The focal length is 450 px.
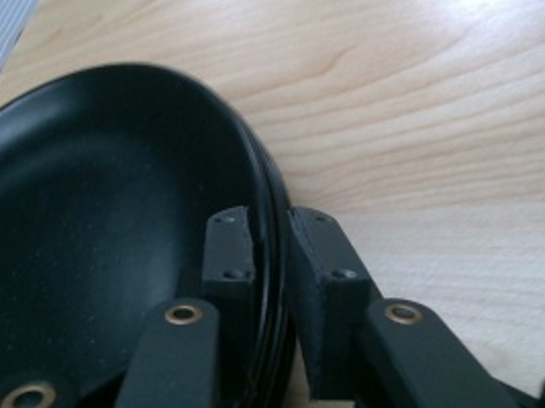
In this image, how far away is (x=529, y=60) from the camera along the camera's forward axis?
16.7 cm

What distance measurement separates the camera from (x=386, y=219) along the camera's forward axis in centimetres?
15.5

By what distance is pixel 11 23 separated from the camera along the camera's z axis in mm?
384

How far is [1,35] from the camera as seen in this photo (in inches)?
14.89

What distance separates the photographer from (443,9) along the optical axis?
0.639 feet

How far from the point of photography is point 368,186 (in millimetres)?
164

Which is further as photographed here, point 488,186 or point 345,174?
point 345,174

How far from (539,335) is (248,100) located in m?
0.147

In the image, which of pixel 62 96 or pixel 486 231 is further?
pixel 62 96

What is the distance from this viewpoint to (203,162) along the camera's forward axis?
15.8 centimetres

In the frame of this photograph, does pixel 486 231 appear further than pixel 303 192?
No

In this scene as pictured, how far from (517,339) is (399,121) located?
8.6 centimetres

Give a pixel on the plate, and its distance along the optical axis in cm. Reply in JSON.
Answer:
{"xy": [54, 227], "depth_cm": 19.0}

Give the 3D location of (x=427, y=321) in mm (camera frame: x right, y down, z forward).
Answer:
(23, 18, 69)

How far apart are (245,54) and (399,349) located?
197 mm

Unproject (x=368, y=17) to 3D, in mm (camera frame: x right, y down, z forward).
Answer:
(43, -85, 209)

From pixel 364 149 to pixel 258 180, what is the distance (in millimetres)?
69

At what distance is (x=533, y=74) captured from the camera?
0.164 metres
